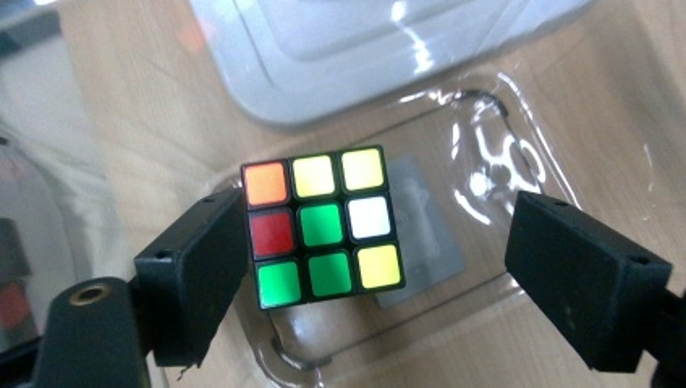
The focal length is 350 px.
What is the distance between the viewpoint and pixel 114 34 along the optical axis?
0.207m

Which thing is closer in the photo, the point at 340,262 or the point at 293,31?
the point at 340,262

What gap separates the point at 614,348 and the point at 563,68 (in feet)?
0.633

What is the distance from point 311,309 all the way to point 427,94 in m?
0.138

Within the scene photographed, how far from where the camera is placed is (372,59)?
208 millimetres

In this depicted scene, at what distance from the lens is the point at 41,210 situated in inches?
8.24

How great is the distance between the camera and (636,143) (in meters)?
0.202

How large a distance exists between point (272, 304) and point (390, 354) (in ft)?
0.295

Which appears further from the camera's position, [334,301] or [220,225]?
[334,301]

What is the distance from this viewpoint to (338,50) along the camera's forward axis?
0.208 m

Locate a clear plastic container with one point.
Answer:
(520,154)

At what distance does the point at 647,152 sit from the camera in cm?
20.1

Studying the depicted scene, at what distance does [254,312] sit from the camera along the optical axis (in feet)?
0.614

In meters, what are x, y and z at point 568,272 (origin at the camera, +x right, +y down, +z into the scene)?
(0.050, 0.017, 0.077)

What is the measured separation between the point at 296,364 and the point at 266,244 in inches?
3.52

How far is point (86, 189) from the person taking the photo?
20.3cm

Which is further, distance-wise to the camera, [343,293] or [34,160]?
[34,160]

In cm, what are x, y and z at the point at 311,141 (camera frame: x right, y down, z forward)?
(-1.7, -3.1, 20.0)
